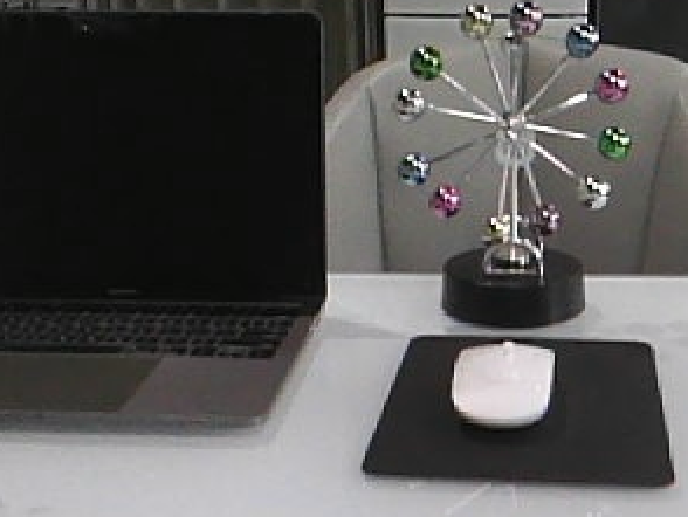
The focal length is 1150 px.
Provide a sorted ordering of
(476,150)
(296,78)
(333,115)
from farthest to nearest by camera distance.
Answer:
(476,150) > (333,115) > (296,78)

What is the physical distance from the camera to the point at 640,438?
2.024 feet

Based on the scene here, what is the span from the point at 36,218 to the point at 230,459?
328mm

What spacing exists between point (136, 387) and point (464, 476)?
0.219 meters

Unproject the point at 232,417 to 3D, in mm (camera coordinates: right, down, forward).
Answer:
(-62, 90, 651)

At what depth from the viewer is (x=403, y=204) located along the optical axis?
1.042 meters

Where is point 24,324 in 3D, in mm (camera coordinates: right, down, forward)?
(-220, 46, 815)

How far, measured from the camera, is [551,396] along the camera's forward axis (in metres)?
0.676

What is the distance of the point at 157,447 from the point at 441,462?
0.519 feet

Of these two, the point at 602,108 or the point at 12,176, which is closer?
the point at 12,176

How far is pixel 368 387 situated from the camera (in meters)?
0.708

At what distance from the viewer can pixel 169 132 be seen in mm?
843

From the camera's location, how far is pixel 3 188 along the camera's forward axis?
2.854 feet

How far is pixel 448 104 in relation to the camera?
107.3 centimetres

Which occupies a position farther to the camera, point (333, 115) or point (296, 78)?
point (333, 115)

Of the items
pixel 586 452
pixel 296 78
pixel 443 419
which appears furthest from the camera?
pixel 296 78

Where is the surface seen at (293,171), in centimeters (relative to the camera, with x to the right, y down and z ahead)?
(-3.6, -6.2, 83.3)

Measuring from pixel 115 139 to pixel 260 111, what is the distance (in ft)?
0.355

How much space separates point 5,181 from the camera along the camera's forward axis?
86.9 centimetres

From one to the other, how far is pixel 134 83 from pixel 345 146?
0.219m

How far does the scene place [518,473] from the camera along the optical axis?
1.918 feet

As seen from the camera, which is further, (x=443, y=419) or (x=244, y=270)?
(x=244, y=270)

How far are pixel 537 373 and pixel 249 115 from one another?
0.989 feet
